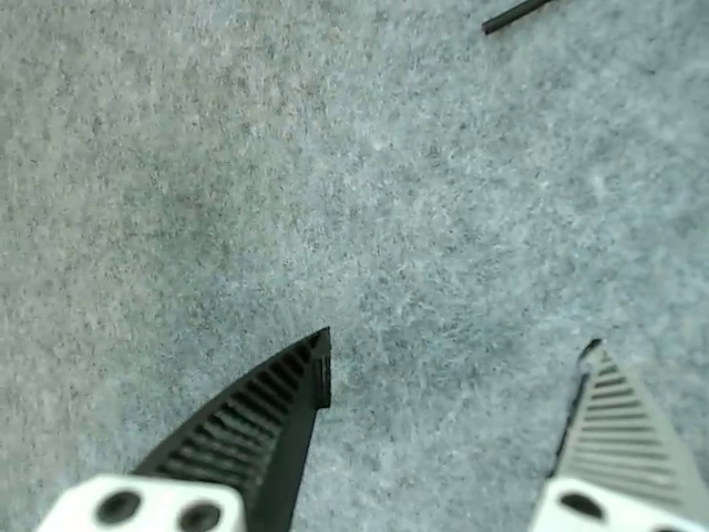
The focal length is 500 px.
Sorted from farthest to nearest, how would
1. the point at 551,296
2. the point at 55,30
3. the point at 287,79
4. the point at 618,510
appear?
1. the point at 55,30
2. the point at 287,79
3. the point at 551,296
4. the point at 618,510

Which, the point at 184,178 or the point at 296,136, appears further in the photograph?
the point at 184,178

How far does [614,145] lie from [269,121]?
105 millimetres

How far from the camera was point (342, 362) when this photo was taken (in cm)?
16.8

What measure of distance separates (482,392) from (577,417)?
0.195 feet

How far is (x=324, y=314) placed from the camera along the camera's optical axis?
169mm

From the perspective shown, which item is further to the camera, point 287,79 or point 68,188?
point 68,188

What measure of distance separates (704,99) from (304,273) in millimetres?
120

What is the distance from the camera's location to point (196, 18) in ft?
0.58

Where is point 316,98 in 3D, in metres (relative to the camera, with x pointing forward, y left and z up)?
(0.161, 0.012, 0.054)

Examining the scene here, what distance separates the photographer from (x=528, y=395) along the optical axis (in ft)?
0.47

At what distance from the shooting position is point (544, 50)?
0.13m

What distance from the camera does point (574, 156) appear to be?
132 millimetres

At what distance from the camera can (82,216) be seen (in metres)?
0.21

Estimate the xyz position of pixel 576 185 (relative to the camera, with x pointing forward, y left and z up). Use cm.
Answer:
(13.3, -5.9, 2.1)

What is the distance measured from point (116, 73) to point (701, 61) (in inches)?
7.61

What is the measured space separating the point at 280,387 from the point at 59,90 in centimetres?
18.2

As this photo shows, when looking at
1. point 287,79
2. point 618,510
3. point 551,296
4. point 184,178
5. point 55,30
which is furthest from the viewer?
point 55,30

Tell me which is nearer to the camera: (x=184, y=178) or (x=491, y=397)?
(x=491, y=397)

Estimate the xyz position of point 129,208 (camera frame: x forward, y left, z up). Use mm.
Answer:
(201, 90, 23)

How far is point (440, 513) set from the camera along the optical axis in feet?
0.52

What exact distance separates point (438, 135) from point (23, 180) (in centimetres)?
19.1

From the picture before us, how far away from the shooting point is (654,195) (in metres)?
0.13
